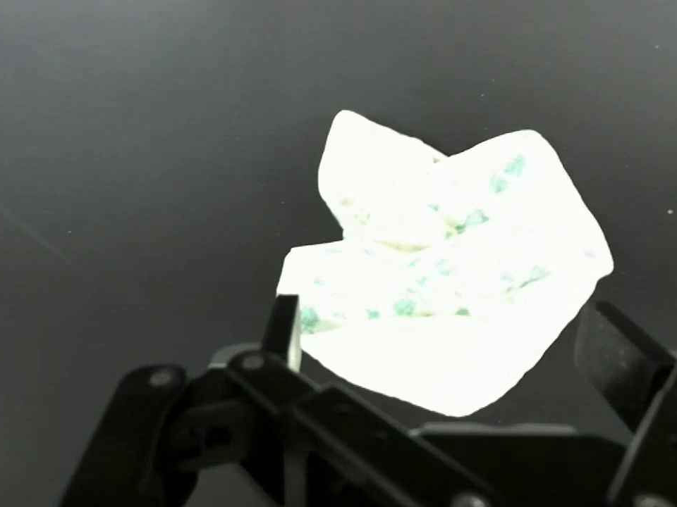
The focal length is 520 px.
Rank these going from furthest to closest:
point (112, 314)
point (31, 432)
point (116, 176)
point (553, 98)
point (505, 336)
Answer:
1. point (31, 432)
2. point (112, 314)
3. point (116, 176)
4. point (505, 336)
5. point (553, 98)

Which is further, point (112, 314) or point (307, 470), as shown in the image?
point (112, 314)

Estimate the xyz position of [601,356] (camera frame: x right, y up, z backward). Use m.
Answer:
(0.074, -0.029, -0.145)

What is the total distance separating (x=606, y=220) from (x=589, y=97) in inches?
2.71

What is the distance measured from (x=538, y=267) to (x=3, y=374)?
39.4 centimetres

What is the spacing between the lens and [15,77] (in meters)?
0.305

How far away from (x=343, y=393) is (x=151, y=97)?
0.255 metres

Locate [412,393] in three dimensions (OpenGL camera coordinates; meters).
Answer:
(0.045, -0.086, -0.315)

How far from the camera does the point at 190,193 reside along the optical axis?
317 millimetres

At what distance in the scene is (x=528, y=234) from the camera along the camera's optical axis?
10.97 inches

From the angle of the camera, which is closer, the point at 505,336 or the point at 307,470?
the point at 307,470

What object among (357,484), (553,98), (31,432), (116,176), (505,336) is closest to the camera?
(357,484)

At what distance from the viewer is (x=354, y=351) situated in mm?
297

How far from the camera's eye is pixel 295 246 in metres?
0.320

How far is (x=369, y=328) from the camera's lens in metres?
0.295

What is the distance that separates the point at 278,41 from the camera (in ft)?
0.901

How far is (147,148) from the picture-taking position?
31.0 centimetres

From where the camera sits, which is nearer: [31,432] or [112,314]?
[112,314]

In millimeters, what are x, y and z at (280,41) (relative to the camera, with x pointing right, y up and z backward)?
(-31, 113, -275)

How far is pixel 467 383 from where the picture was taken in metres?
0.313

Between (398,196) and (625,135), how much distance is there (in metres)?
0.120

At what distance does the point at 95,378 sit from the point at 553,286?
1.067 feet

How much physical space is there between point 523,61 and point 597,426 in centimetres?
23.7
